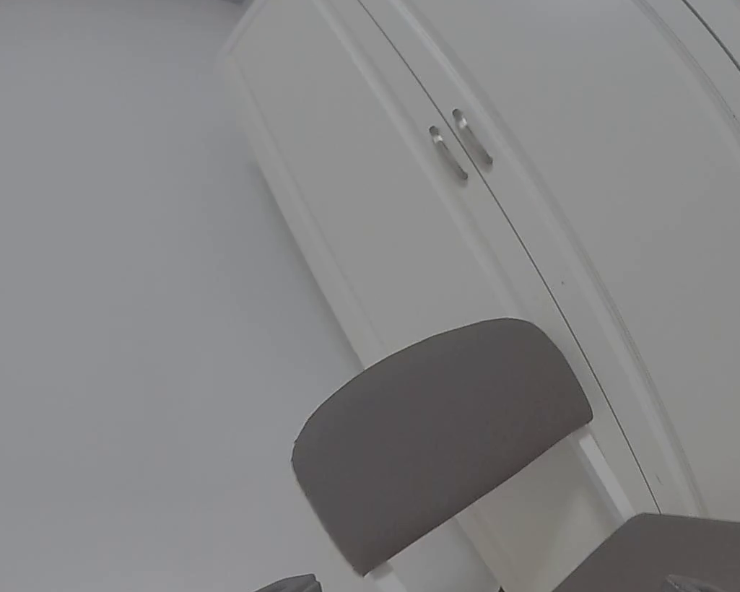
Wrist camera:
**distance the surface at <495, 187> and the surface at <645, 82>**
26.2 centimetres.

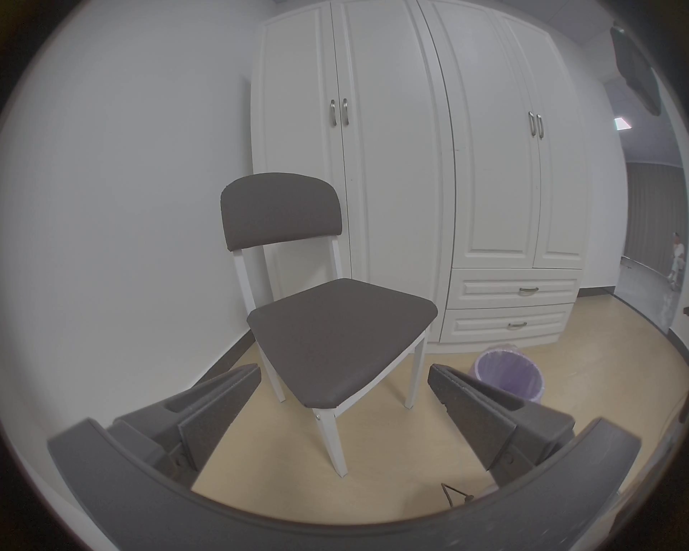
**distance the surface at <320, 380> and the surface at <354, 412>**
48.6 centimetres.

